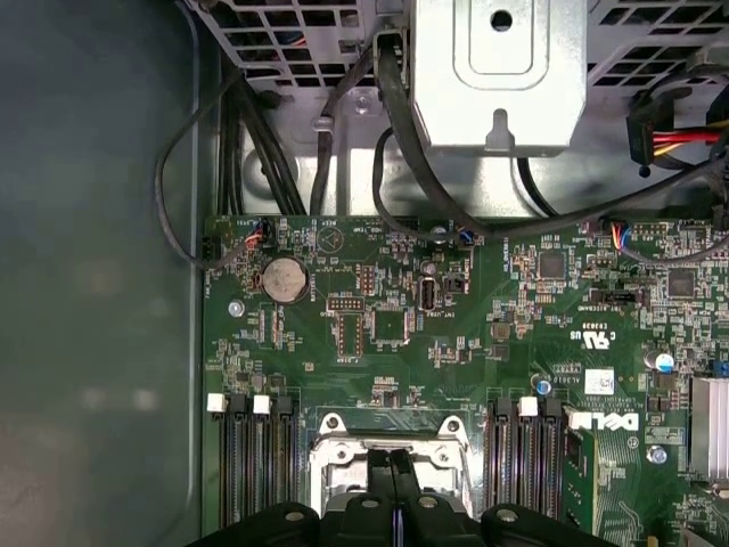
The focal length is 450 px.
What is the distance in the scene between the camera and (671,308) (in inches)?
7.99

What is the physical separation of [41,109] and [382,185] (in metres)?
0.142

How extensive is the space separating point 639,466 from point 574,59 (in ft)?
0.591

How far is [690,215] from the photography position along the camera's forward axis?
0.689 feet

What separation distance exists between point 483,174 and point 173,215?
144mm

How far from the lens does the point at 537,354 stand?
206 millimetres

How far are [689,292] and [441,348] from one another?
0.377 ft

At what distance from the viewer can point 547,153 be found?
13.2 cm

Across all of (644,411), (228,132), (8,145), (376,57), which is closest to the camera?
(8,145)

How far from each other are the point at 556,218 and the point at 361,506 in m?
0.150

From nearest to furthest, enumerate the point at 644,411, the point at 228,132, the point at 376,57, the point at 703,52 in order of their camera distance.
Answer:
the point at 376,57 < the point at 703,52 < the point at 644,411 < the point at 228,132

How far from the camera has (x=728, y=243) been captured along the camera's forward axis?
0.194 meters

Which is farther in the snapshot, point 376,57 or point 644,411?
point 644,411

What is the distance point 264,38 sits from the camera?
0.566 feet

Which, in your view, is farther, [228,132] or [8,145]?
[228,132]

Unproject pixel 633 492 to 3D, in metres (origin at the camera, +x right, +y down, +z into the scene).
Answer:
(0.123, 0.098, 0.204)

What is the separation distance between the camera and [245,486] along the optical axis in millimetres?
210

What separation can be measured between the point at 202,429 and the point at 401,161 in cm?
16.1

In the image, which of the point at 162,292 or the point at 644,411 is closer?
the point at 162,292

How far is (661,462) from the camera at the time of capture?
0.665 feet

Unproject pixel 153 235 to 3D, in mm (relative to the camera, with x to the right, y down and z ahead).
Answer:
(-81, -17, 173)

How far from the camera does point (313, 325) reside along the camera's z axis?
8.31 inches

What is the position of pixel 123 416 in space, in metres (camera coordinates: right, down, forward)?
(-0.083, 0.048, 0.154)
